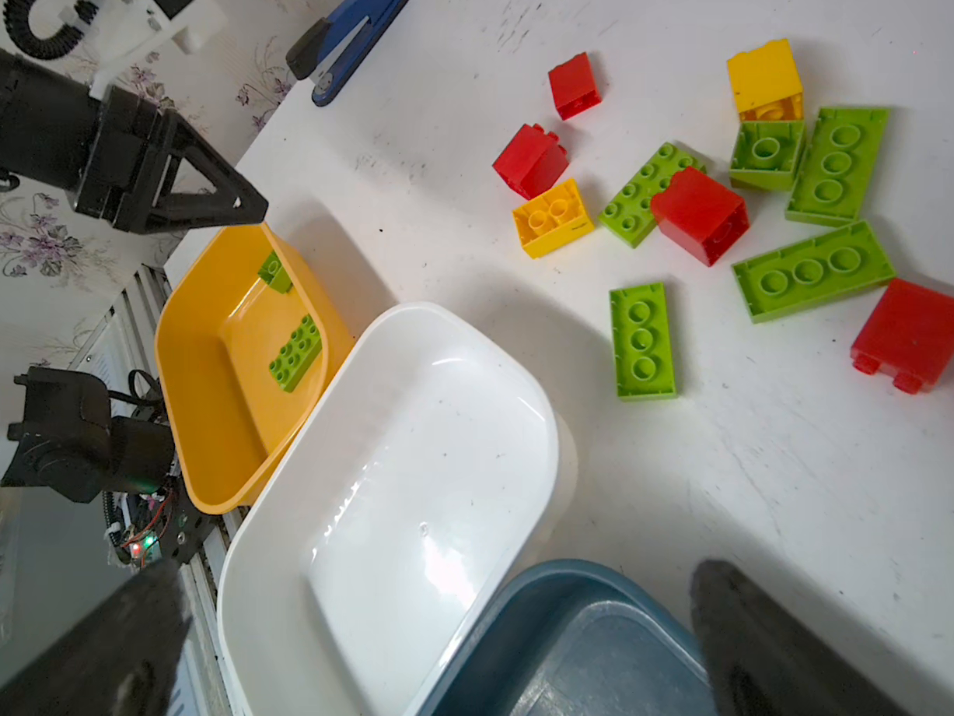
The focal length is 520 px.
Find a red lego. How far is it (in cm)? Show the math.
Location: (917, 324)
Edges: (888, 374), (937, 292)
Apparent span = √((937 − 888)² + (374 − 292)²) = 96 px
Physical span ≈ 4.2 cm
Depth = focal length × physical span ÷ apparent span = 520 × 4.2 ÷ 96 = 22.8 cm
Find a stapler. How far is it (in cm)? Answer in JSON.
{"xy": [337, 43], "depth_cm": 58.9}
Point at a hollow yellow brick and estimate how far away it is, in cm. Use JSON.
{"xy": [762, 71], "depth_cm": 30.2}
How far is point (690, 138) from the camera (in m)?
0.35
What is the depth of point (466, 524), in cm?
33.4
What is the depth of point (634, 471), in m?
0.29
